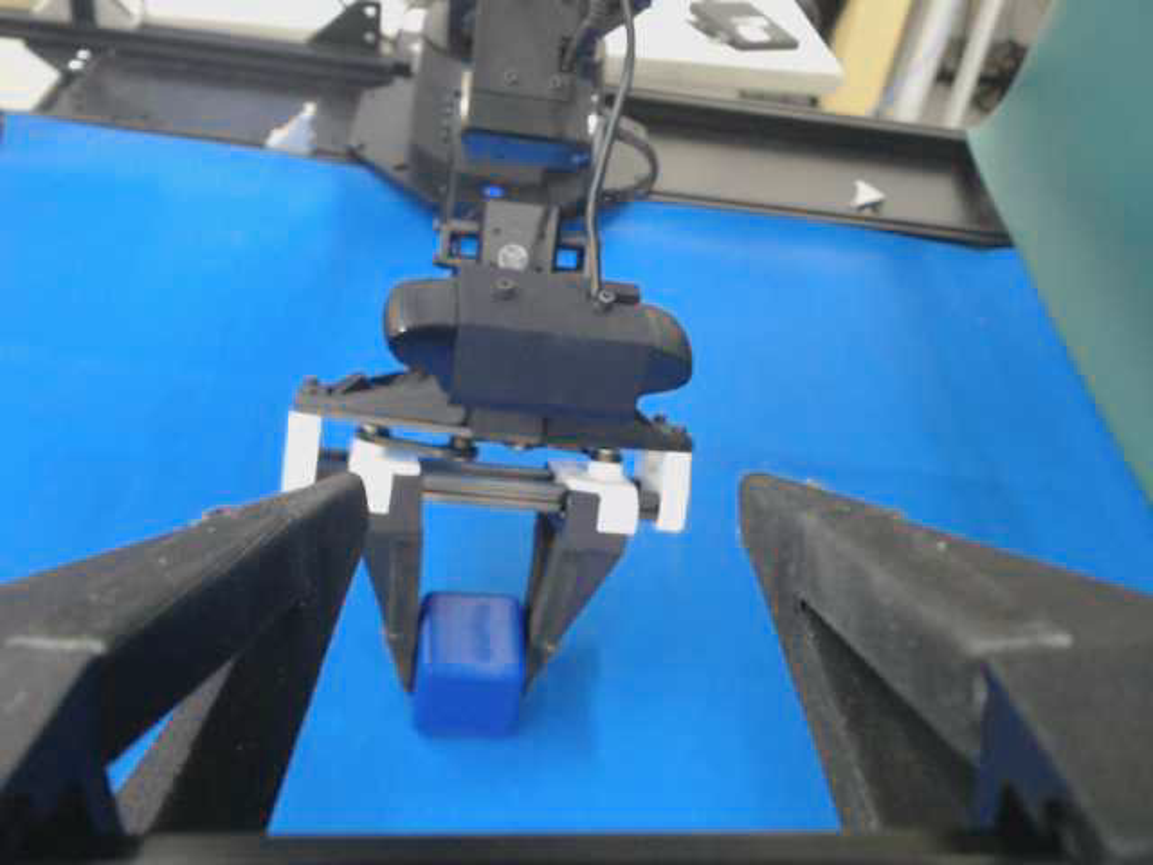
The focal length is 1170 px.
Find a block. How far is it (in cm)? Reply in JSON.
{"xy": [471, 665], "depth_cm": 41.8}
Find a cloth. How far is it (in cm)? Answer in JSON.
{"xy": [182, 325], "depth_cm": 60.9}
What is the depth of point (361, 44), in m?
0.880
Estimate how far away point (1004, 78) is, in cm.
255.5
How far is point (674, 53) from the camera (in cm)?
110.8
